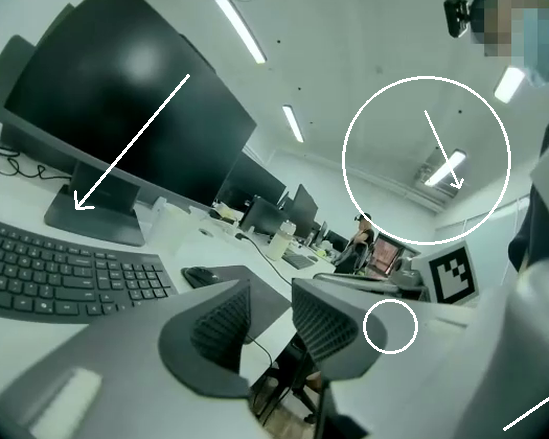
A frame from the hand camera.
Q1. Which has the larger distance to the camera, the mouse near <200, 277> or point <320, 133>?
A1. Probably point <320, 133>.

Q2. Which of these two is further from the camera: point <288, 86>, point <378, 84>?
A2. Point <288, 86>, it's more distant.

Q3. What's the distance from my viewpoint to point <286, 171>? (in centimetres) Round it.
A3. Roughly 450 cm from the viewpoint.

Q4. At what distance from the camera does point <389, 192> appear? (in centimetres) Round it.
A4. Point <389, 192> sits about 337 cm away.

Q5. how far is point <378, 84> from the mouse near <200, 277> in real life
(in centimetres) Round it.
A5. Close to 320 cm.

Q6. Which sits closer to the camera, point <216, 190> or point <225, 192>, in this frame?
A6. Point <216, 190> is closer.

